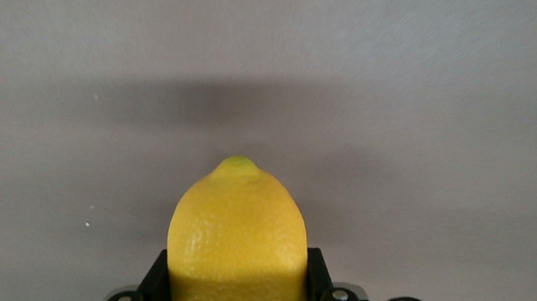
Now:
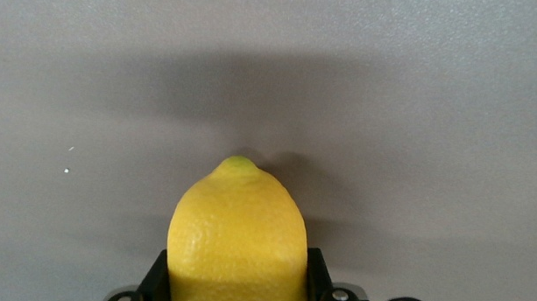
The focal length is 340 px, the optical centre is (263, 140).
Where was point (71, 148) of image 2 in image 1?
[92, 207]
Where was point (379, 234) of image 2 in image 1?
[323, 257]
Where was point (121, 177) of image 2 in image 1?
[132, 226]
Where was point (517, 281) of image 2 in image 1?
[417, 283]
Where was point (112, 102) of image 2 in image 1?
[125, 173]
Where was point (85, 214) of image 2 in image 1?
[103, 257]
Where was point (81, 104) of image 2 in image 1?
[101, 174]
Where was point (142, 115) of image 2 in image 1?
[148, 181]
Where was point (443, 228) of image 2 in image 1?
[365, 250]
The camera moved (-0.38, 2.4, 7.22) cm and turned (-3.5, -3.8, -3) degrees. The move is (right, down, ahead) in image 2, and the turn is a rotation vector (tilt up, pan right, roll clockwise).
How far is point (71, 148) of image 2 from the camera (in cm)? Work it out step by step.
Match in image 1: (92, 207)
Lens distortion: small
With the camera's turn undone = (92, 207) rotated by (3.5, 3.8, 3) degrees = (118, 176)
Shift in x = 118 - 71 = 47 px
Pixels from centre = 118 - 263 = -145 px
Depth = (focal length × move right - pixels from centre × move ahead) / shift = (340 × (-0.38) - (-145) × 7.22) / 47 = (-129.2 - (-1046.9)) / 47 = 917.7 / 47 = 19.5 cm
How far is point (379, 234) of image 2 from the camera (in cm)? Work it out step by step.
Match in image 1: (323, 257)
Lens distortion: small
With the camera's turn undone = (323, 257) rotated by (3.5, 3.8, 3) degrees = (339, 239)
Shift in x = 339 - 379 = -40 px
Pixels from centre = 339 - 263 = 76 px
Depth = (focal length × move right - pixels from centre × move ahead) / shift = (340 × (-0.38) - 76 × 7.22) / (-40) = (-129.2 - 548.72) / (-40) = -677.92 / (-40) = 16.9 cm
